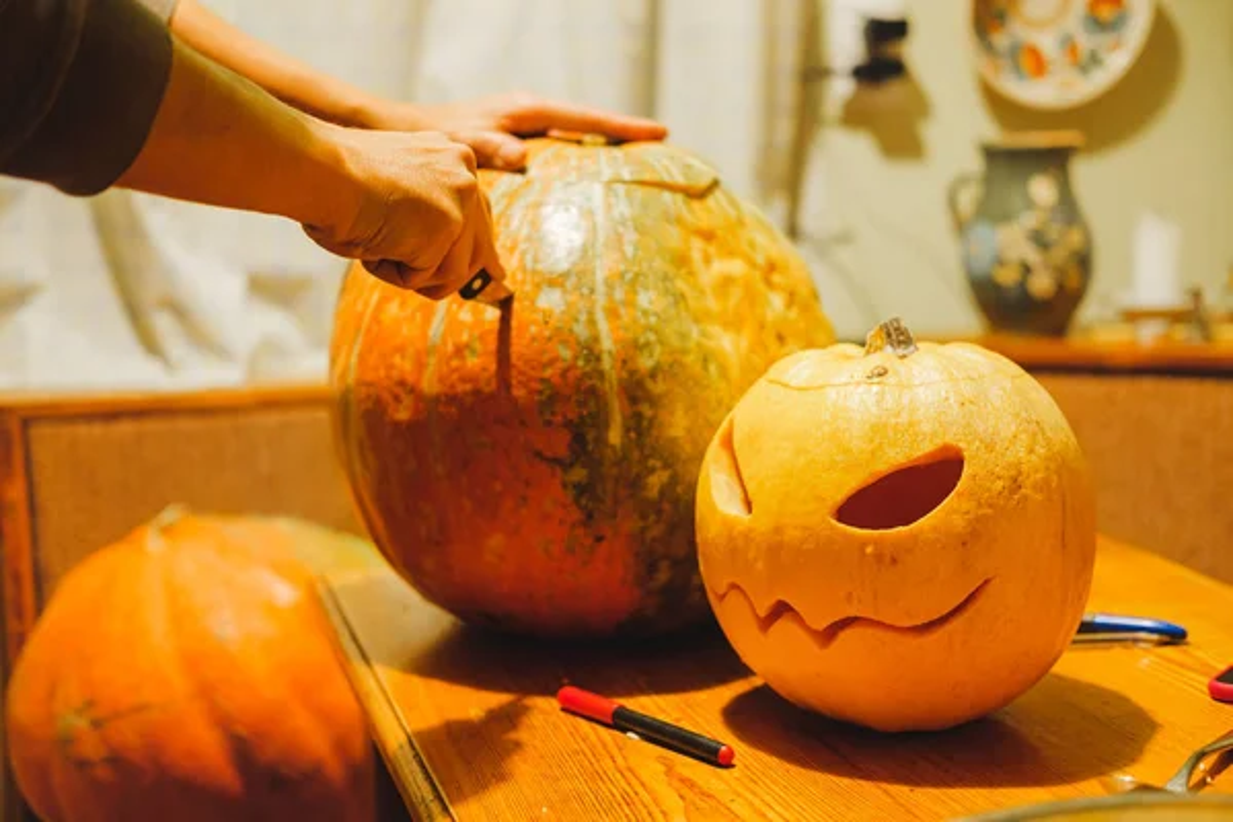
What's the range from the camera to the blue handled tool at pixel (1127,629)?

about 123.1 cm

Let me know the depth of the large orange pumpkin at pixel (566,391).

about 119.8 cm

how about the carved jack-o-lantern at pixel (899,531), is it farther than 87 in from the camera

nope

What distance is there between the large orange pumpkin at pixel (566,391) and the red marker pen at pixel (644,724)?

about 23.3 cm

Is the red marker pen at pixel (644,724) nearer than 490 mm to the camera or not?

nope

